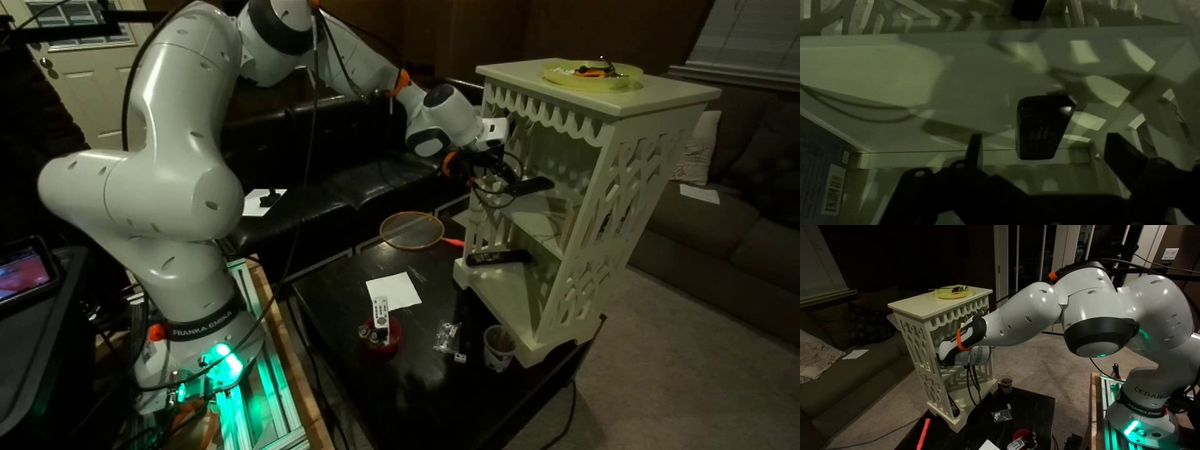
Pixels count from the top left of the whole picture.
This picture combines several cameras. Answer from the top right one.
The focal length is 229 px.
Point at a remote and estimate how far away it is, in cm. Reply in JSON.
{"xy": [1041, 128], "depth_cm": 23.7}
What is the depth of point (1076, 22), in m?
0.396
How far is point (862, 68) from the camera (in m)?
0.177
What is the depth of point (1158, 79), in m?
0.186
